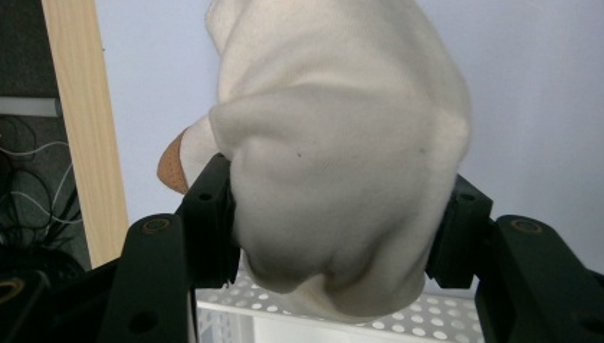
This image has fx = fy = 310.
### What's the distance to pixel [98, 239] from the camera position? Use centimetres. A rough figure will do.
I'd estimate 40 centimetres.

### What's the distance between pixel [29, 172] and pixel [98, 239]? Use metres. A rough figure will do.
Approximately 1.30 metres.

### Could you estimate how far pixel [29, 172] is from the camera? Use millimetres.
Roughly 1325 millimetres from the viewpoint.

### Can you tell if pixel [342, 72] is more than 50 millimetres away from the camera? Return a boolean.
true

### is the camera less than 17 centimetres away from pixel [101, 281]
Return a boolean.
true

